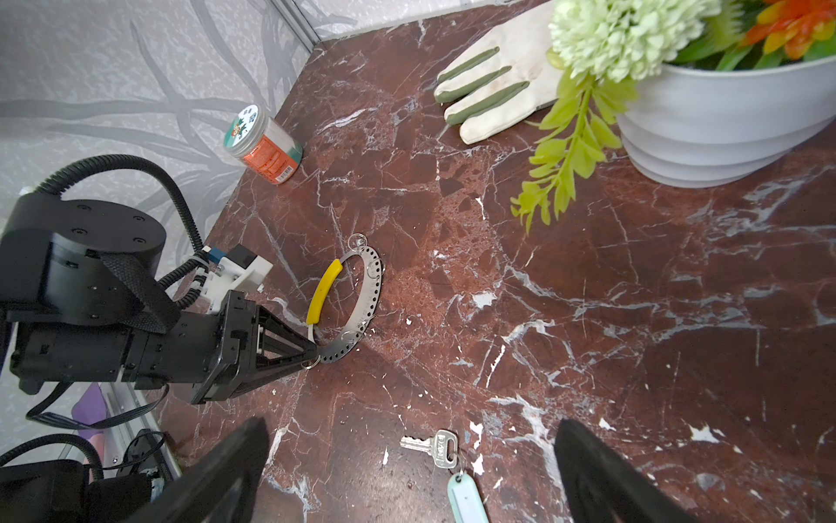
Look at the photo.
- Splitting the photo into two halves along a vertical line through the gripper, is the pale glove found in the right or left part?
- right
- If a perception system reported the pale glove's side relative to the gripper in the camera view without error, which side would it report, left or right?
- right
- After applying np.flipud to the image, which would appear higher, the silver key seen at <433, 445> or the pale glove?
- the silver key
